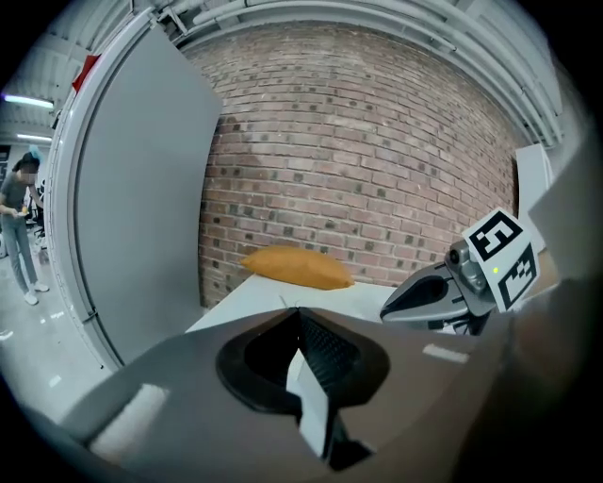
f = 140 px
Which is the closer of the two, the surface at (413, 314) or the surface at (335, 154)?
The surface at (413, 314) is closer.

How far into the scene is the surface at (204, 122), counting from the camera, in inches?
Around 17.2 inches.

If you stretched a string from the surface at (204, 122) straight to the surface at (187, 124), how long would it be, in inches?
I'd say 4.0 inches.

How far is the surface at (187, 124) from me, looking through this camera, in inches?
Around 14.3 inches.

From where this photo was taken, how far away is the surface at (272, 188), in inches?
About 23.6 inches.

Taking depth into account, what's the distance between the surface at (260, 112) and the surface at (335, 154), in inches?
About 17.0 inches.

